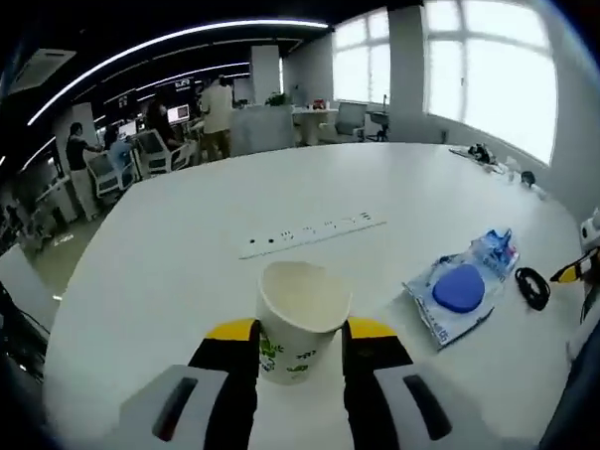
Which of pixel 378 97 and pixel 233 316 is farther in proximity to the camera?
pixel 378 97

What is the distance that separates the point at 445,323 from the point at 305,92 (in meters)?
5.913

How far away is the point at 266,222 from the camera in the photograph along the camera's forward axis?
0.407m

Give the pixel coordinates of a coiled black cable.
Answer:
[533,287]

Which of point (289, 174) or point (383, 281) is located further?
point (289, 174)

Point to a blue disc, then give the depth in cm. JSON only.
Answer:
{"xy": [462, 288], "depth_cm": 22.9}

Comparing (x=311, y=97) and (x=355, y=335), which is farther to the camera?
(x=311, y=97)

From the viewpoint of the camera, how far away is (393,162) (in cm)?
71.9

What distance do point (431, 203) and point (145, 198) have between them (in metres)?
0.850

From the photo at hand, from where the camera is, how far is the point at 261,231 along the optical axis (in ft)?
1.250

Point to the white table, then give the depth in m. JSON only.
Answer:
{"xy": [174, 279], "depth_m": 0.282}

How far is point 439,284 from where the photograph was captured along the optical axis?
0.797 feet

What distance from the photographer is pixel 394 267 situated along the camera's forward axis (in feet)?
0.970

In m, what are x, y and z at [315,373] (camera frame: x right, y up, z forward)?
(0.016, -0.152, 0.177)

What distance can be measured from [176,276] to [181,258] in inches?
1.71

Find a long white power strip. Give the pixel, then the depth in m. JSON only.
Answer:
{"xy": [313, 232], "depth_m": 0.374}

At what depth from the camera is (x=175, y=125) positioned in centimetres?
240.8

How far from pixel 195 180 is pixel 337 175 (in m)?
0.459

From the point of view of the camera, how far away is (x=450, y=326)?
0.189 meters

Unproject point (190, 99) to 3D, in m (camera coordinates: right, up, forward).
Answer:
(-1.620, 1.849, 2.382)

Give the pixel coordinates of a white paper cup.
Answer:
[300,319]

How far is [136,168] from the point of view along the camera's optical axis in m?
2.273
